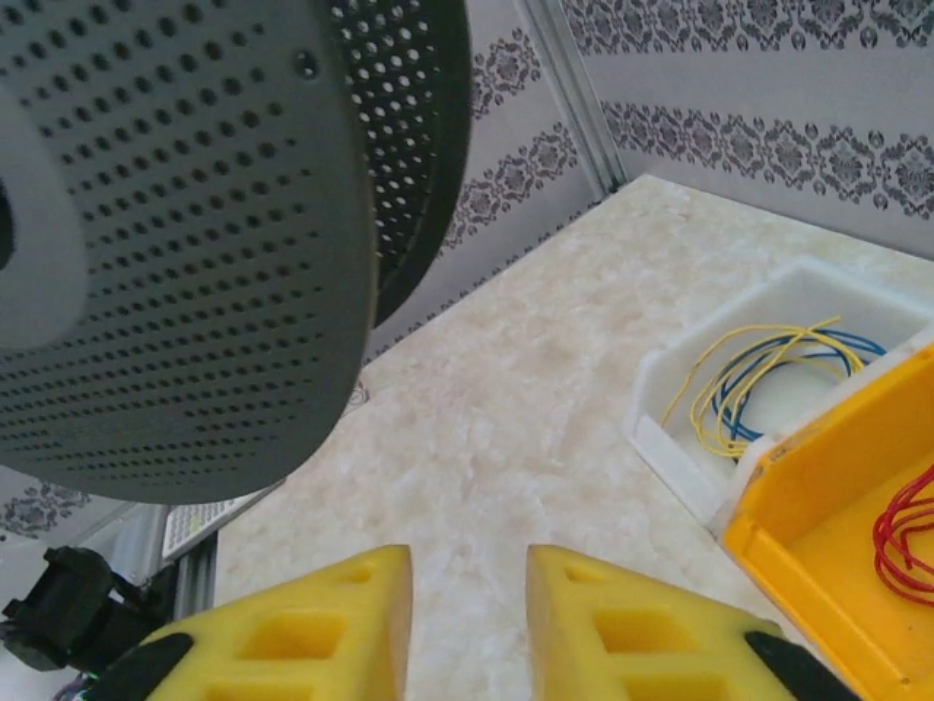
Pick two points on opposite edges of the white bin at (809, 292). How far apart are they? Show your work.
True size ≈ 18.4 cm
Opposite edges: (654, 470), (864, 280)
Size in the image = √((864 - 654)² + (470 - 280)²) = 283 px
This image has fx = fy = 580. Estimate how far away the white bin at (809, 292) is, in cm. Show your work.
Depth = focal length · true size / size in the image = 580 · 18.4 / 283 = 37.7 cm
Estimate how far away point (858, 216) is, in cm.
49.6
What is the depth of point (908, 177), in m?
0.43
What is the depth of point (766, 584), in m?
0.31
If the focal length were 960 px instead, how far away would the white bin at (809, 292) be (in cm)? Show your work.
Depth = focal length · true size / size in the image = 960 · 18.4 / 283 = 62.4 cm
